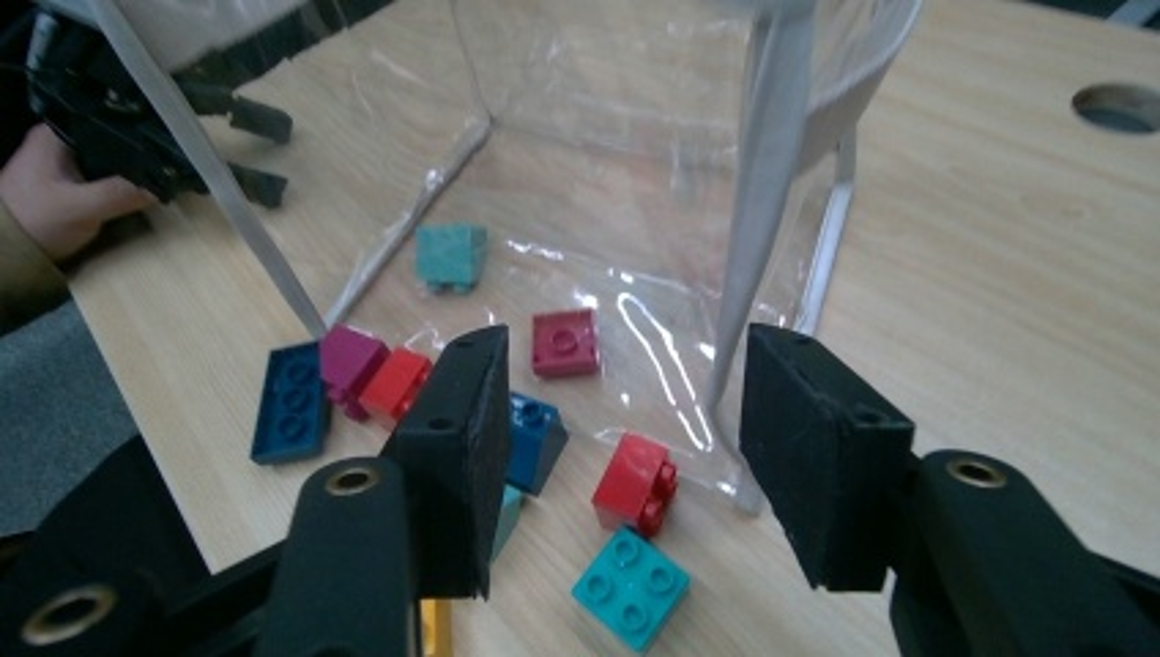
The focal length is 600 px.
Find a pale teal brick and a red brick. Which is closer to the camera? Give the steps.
Pale teal brick: pixel (452, 255), depth ≈ 32.0 cm
Red brick: pixel (636, 483), depth ≈ 22.4 cm
Compare the depths: 22.4 < 32.0
Closer to the camera: red brick
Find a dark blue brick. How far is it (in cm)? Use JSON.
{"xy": [291, 401], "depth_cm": 30.0}
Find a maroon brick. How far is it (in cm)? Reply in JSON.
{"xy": [567, 340], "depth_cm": 29.2}
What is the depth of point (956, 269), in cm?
29.3
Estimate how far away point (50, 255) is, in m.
0.387
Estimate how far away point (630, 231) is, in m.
0.342
